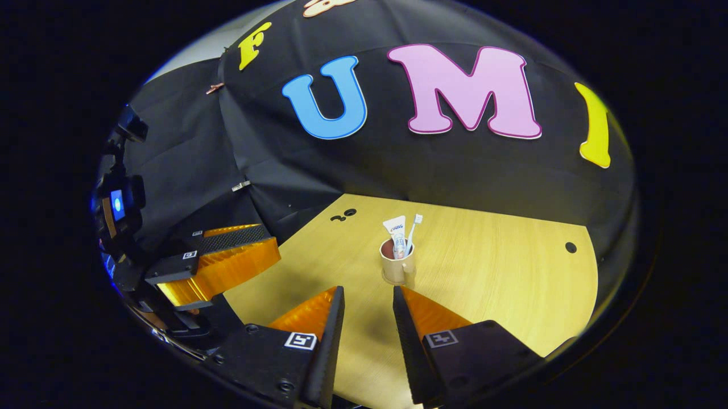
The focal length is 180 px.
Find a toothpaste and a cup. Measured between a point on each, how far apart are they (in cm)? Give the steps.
Toothpaste: pixel (395, 229), depth ≈ 37.7 cm
Cup: pixel (398, 268), depth ≈ 38.5 cm
Gap across the image ≈ 10.5 cm
Depth gap = 38.5 - 37.7 = 0.8 cm
Distance = sqrt(gap across the image^2 + depth gap^2) = sqrt(10.5^2 + 0.8^2) = 10.5 cm
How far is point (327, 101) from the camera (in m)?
0.48
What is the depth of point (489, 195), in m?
0.48
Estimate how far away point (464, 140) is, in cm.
40.4
